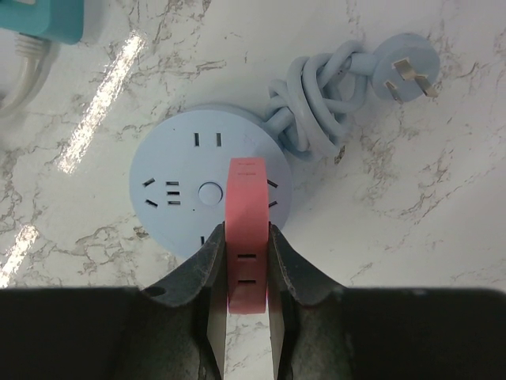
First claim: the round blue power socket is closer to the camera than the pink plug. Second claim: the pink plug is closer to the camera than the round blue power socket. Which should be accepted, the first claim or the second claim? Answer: the second claim
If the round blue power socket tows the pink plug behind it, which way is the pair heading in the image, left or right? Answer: left
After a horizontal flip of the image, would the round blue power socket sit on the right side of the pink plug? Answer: yes
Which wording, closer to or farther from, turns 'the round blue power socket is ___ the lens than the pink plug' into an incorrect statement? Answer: closer to
